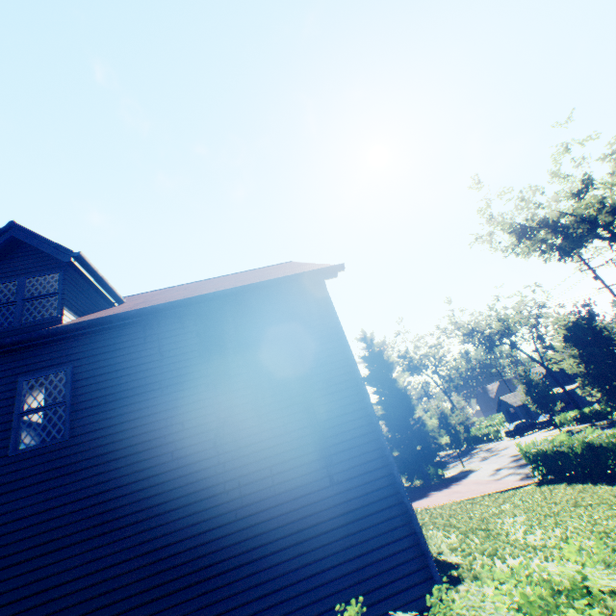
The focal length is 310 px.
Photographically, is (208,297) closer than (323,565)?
No

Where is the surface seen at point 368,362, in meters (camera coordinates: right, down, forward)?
(6.00, 5.42, 30.72)

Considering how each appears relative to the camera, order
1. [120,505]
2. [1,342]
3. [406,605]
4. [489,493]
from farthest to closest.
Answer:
[489,493] → [1,342] → [120,505] → [406,605]

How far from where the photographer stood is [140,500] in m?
5.69

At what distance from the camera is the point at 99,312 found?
8680 mm

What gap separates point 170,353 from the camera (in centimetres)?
707

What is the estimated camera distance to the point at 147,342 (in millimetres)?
7180

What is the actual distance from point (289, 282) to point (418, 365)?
58356 mm

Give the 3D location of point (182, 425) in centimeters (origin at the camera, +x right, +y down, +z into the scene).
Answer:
(-259, 243, 634)

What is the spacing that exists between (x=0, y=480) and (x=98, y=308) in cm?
499

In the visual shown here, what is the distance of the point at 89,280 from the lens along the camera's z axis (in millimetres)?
8547

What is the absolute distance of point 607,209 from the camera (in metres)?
24.7

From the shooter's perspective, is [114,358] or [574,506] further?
[574,506]

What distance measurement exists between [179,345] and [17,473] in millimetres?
3605

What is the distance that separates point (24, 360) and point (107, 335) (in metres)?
1.71

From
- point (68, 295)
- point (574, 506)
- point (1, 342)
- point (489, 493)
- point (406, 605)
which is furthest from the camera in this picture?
point (489, 493)

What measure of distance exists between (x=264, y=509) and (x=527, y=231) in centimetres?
3373

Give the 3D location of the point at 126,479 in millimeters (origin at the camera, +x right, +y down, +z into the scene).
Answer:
(-3435, 3253, 5832)

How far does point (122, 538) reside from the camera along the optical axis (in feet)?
17.7

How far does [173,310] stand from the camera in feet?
24.4

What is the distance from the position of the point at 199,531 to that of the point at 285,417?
245cm

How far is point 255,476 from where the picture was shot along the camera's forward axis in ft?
19.6
